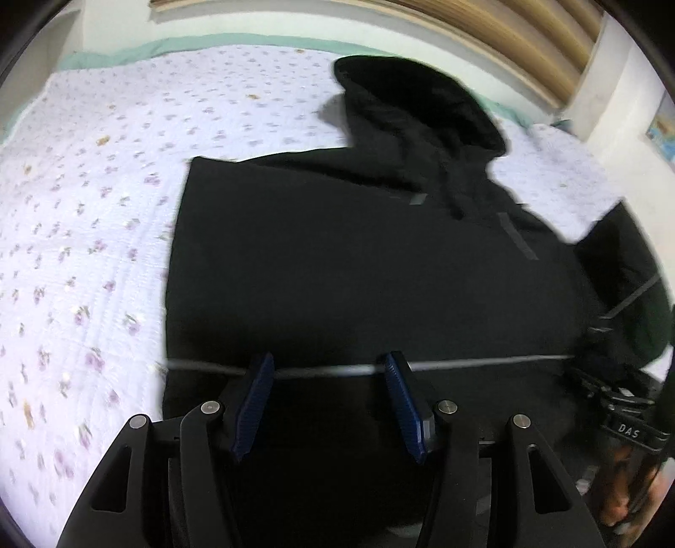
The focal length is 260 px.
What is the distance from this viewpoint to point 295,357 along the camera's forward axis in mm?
123

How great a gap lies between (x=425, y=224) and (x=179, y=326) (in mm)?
176

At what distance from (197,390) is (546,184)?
2.310ft

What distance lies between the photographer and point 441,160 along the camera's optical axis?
9.88 inches

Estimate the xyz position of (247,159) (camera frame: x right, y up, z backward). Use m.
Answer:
(-0.080, 0.116, -0.213)

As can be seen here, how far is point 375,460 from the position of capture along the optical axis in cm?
10.1

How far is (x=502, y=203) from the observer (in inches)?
10.09

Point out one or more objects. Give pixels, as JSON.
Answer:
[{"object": "floral bedspread", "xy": [84, 211]}]

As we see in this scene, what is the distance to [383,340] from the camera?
0.134 metres

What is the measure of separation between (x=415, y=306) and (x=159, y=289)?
0.156m

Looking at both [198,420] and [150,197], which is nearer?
[198,420]

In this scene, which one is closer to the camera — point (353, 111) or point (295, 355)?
point (295, 355)

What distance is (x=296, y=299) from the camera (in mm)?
137

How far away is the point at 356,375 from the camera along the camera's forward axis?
0.402 feet

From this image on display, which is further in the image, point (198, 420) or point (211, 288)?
point (211, 288)

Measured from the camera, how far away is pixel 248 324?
128mm

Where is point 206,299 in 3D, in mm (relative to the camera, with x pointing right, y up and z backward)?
(-70, -9, -131)

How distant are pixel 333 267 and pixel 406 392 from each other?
0.272ft
